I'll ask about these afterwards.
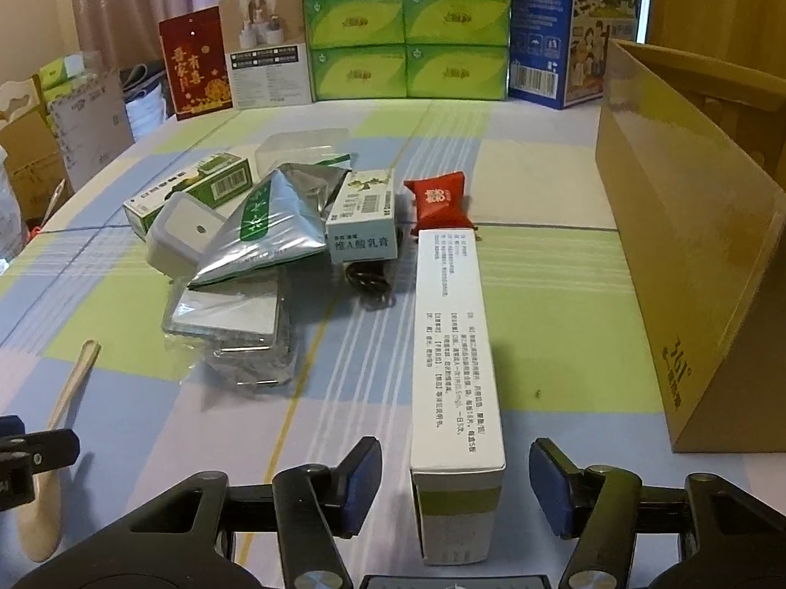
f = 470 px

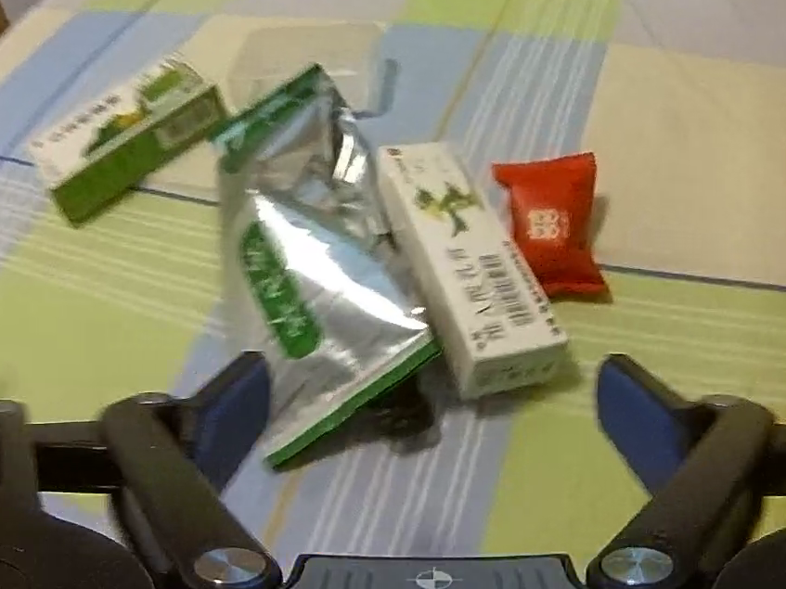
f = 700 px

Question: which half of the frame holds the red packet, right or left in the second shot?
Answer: Right

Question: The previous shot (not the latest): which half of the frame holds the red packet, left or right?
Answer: Left

